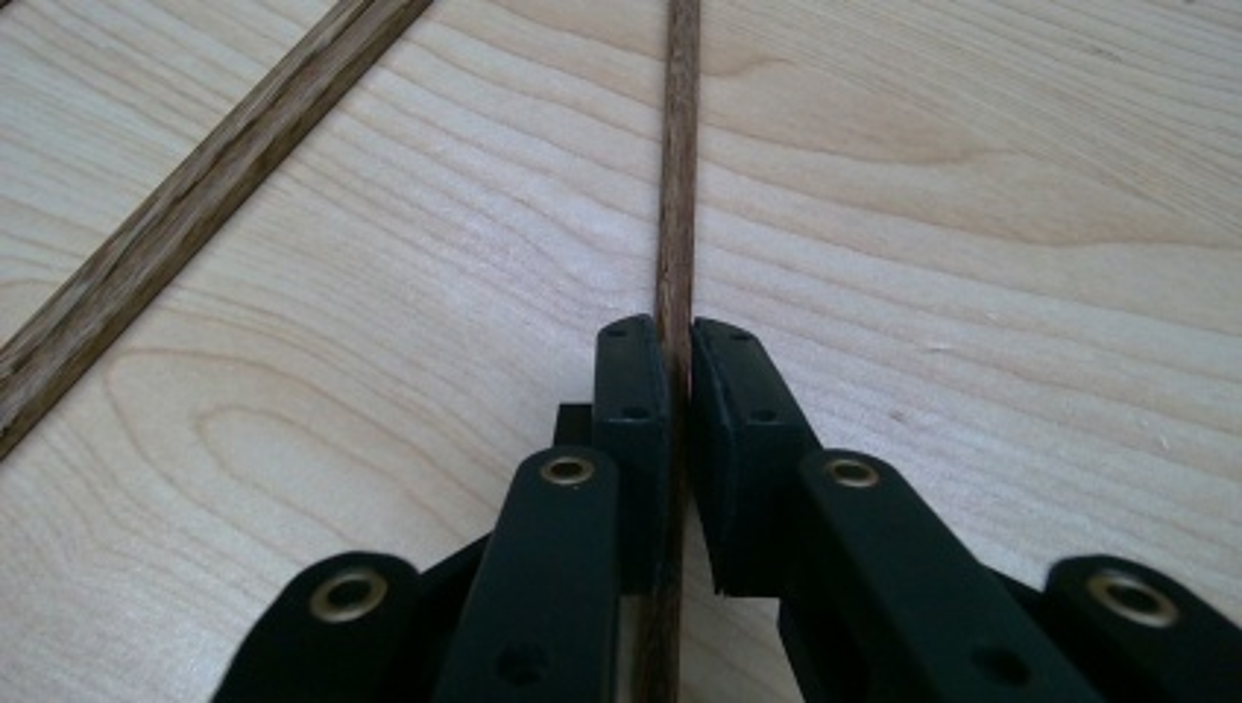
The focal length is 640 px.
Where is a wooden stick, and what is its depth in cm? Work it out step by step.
Position in the image: (127, 270)
Opposite edges: (164, 182), (215, 230)
Size in pixels = √((215 − 164)² + (230 − 182)²) = 70 px
Actual size ≈ 1.4 cm
Distance from the camera = focal length × actual size / size in pixels = 640 × 1.4 / 70 = 12.8 cm
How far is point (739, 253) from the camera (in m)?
0.127
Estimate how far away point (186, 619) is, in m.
0.098
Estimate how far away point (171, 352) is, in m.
0.115
